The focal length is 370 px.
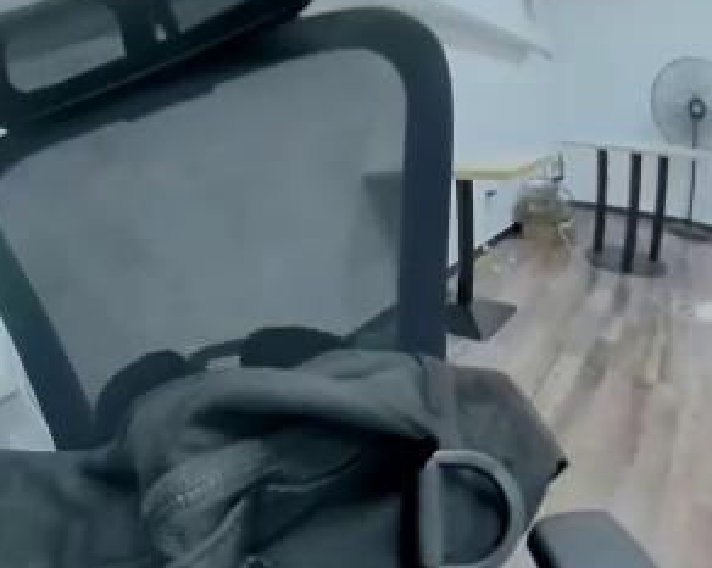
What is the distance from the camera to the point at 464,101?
85.46 inches

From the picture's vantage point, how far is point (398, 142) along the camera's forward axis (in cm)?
35.9

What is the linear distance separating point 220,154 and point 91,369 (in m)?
0.272

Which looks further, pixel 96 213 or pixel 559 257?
pixel 559 257

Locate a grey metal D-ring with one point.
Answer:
[469, 515]

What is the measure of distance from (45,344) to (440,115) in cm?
46.3

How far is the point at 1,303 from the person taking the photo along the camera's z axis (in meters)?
0.283

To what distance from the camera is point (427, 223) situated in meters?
0.365

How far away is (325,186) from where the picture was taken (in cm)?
36.3

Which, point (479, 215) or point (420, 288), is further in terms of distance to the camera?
point (479, 215)

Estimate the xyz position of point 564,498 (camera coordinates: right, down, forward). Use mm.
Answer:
(656, 570, 971)

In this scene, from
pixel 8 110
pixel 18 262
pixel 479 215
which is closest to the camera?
pixel 8 110

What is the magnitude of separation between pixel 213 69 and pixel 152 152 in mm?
99

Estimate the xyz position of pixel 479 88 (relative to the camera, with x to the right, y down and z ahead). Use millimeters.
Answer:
(778, -1179, 2306)

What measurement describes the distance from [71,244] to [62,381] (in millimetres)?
159

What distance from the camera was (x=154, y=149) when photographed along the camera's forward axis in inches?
13.02

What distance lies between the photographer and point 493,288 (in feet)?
6.925

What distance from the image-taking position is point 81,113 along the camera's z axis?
0.997ft
